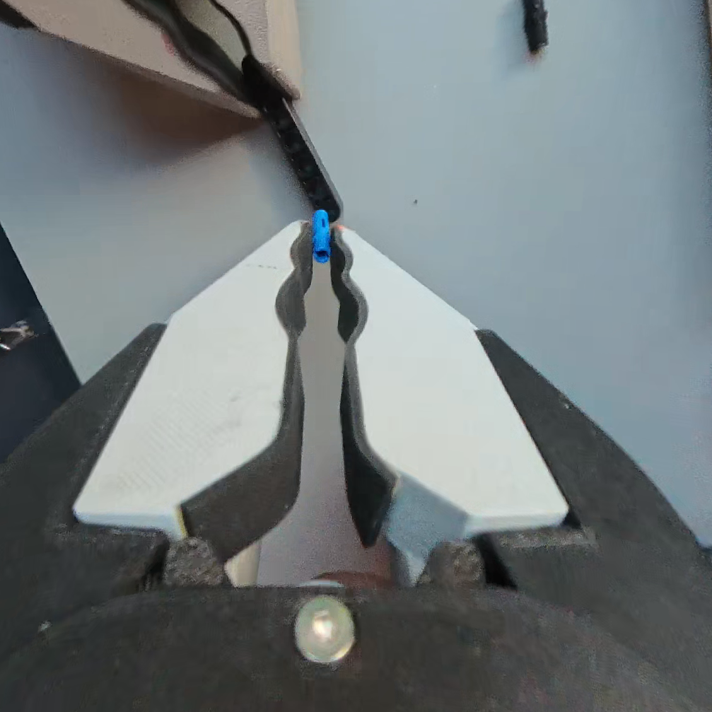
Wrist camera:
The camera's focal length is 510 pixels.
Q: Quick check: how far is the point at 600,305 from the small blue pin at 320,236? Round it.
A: My estimate is 10 cm.
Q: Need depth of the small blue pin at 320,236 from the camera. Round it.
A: Looks like 13 cm.
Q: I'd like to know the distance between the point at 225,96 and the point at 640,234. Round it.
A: I get 13 cm.
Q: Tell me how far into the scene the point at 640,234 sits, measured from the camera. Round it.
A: Its depth is about 16 cm.
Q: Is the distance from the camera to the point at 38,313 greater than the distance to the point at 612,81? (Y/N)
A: Y
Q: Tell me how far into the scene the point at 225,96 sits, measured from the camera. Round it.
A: About 13 cm.
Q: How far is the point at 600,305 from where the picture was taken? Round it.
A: Approximately 17 cm.
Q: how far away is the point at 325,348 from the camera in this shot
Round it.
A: Approximately 19 cm.
